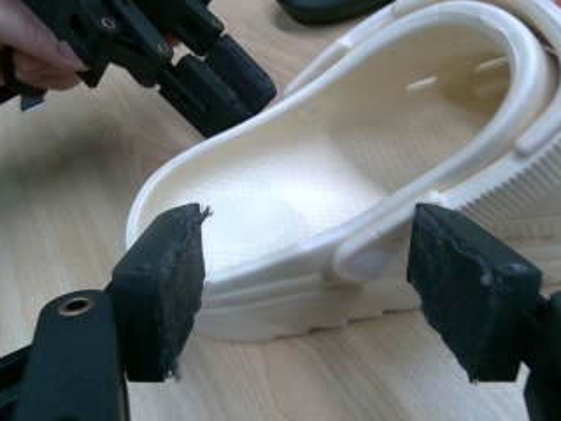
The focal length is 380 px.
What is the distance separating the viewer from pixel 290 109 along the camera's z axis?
6.67 inches

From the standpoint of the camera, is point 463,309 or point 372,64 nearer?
point 463,309

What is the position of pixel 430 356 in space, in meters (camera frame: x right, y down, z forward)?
(0.059, 0.058, 0.150)

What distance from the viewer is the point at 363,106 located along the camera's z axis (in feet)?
0.561

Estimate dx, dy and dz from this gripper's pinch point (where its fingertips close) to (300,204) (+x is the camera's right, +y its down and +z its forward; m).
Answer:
(0.001, -0.009, 0.056)

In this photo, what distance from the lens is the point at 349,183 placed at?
16.9cm

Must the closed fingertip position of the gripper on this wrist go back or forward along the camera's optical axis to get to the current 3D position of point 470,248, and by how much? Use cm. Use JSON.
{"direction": "back", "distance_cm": 3.5}

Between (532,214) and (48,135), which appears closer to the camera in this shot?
(532,214)

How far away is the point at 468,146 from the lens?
9.9 centimetres

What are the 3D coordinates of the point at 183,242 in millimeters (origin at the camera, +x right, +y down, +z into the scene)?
(-21, 7, 82)

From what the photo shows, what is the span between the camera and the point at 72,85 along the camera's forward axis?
20.2 cm

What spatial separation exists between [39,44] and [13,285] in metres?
0.136

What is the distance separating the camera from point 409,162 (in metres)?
0.164

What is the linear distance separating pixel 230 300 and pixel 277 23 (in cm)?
25.8

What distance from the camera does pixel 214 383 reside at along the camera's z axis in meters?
0.161

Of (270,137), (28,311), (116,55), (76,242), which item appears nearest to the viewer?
(116,55)

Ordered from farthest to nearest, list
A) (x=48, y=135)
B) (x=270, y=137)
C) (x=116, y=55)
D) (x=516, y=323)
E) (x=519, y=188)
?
1. (x=48, y=135)
2. (x=270, y=137)
3. (x=116, y=55)
4. (x=519, y=188)
5. (x=516, y=323)

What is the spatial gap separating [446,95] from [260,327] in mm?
126

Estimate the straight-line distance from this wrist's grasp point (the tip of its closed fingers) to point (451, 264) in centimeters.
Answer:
4.2

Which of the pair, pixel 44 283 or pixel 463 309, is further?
pixel 44 283

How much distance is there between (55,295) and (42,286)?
0.012 m

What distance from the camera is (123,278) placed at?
0.223 feet

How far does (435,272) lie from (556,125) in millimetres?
61

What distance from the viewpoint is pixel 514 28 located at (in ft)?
0.337

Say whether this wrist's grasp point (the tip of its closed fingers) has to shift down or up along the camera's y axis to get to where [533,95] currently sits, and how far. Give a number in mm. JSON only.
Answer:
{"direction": "up", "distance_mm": 38}

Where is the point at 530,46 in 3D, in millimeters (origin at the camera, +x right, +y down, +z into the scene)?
(63, -42, 96)

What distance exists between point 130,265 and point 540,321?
2.97 inches
